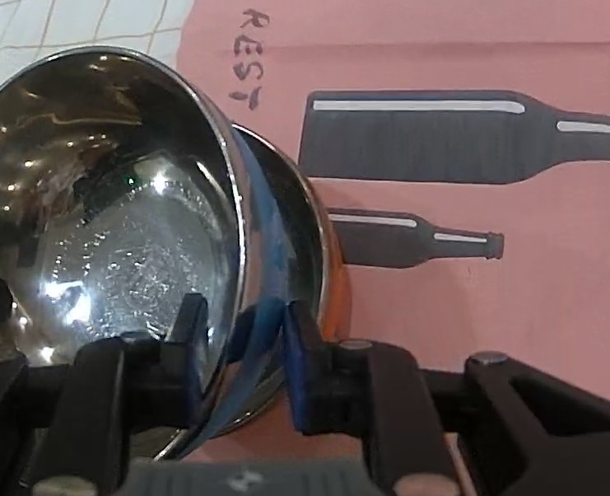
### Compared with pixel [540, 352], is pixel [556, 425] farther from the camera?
no

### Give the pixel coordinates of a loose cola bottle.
loose cola bottle not visible

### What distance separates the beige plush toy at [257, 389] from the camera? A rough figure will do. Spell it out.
beige plush toy not visible

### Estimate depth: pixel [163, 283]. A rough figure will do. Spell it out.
eighteen centimetres

